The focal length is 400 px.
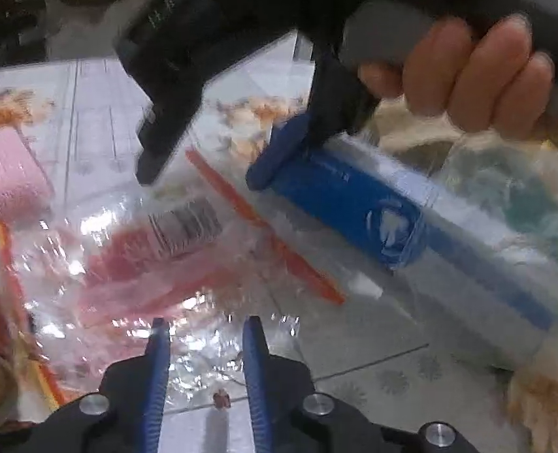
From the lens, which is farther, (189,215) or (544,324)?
(189,215)

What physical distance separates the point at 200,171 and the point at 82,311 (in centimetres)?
13.5

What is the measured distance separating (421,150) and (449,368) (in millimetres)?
122

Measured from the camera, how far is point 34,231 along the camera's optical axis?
19.2 cm

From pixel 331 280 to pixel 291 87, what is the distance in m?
0.307

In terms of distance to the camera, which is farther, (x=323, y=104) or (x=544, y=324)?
(x=323, y=104)

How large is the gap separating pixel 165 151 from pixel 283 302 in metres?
0.091

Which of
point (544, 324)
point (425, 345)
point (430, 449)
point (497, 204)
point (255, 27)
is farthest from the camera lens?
point (497, 204)

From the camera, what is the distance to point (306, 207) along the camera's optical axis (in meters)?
0.245

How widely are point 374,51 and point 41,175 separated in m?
0.187

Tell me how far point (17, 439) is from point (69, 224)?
16.2 cm

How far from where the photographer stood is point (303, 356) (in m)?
0.171

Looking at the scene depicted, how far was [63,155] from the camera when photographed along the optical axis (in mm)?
258

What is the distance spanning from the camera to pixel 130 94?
0.361 metres

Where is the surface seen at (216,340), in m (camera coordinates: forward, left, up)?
(0.168, 0.026, -0.050)

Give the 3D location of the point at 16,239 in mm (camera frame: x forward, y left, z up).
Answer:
(184, 141, -7)

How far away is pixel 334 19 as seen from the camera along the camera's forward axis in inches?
5.34

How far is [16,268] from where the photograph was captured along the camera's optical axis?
0.169 meters

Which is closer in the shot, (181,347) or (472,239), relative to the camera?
(181,347)

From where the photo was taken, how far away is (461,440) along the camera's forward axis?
0.226 feet

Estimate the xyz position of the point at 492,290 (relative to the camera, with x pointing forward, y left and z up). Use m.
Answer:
(0.186, -0.112, -0.032)

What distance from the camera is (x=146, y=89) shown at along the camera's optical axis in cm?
14.3

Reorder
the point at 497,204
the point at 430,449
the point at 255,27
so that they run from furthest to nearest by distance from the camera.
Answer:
1. the point at 497,204
2. the point at 255,27
3. the point at 430,449
